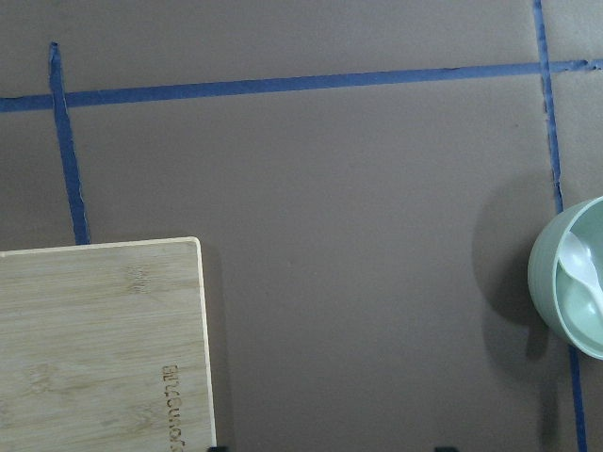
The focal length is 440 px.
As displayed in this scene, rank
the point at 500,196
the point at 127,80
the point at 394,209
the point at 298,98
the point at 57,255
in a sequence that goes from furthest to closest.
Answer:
the point at 500,196, the point at 394,209, the point at 298,98, the point at 127,80, the point at 57,255

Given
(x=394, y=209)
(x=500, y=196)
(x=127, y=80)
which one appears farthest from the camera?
(x=500, y=196)

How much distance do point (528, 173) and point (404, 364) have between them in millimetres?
202

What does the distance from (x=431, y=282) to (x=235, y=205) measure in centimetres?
17.6

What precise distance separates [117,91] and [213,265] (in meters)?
0.14

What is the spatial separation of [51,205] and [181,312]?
0.369 ft

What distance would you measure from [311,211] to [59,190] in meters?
0.18

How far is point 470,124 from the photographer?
37.6 cm

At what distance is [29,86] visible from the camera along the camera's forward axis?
289mm

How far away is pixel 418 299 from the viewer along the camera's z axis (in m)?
0.37

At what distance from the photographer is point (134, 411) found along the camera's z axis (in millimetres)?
294

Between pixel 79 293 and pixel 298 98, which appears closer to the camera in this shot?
pixel 79 293

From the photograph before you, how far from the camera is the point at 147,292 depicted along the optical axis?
0.970 feet

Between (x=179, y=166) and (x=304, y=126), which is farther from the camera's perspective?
(x=304, y=126)

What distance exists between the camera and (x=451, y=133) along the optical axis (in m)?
0.37

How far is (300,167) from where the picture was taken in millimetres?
338

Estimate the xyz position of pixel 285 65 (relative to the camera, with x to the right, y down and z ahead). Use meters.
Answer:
(-0.013, -0.124, 0.333)

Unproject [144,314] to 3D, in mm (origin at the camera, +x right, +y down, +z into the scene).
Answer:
(-106, 58, 295)

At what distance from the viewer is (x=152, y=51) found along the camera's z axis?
30.9cm

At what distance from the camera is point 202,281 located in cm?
30.6

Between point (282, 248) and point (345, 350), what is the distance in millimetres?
98

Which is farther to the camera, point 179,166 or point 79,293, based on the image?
point 179,166

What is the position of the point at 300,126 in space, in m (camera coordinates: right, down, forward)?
(-0.001, -0.078, 0.337)
